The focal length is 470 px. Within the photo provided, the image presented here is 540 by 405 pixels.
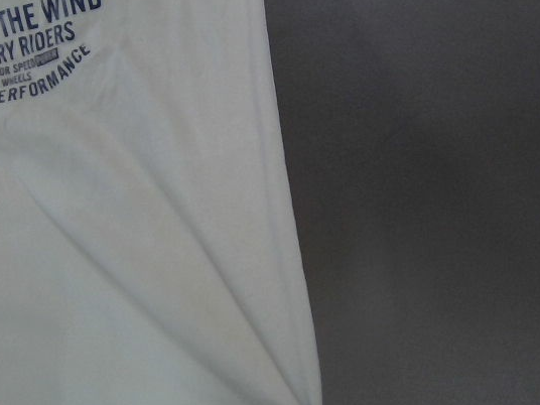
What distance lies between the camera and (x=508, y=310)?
28.2 cm

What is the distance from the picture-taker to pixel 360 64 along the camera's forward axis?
11.37 inches

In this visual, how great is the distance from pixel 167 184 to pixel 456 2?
0.212 meters

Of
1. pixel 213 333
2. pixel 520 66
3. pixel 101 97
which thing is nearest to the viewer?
pixel 213 333

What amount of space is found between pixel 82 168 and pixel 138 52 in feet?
0.278

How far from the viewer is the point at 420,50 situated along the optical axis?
284mm

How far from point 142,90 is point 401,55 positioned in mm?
167

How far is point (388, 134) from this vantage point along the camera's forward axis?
288mm

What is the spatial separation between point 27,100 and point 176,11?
0.383 feet

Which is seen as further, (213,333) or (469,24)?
(469,24)

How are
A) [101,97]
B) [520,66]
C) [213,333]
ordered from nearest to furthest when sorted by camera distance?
[213,333] → [520,66] → [101,97]

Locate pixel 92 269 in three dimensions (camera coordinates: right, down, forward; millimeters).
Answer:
(-115, 43, 305)

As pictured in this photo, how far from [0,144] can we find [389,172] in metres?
0.258

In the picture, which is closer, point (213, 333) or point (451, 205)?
point (213, 333)

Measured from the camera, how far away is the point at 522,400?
0.923 feet

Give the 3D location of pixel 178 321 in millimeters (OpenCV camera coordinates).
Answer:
(-50, 66, 260)

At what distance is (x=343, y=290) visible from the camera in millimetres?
294

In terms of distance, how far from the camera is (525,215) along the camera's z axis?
0.279m

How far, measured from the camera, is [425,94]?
0.284m

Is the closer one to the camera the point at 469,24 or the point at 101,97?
the point at 469,24

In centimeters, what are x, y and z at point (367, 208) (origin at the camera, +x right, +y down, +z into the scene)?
(6.1, 0.3, 29.0)

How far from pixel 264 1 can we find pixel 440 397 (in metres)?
0.272

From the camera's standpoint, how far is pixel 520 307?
281 mm
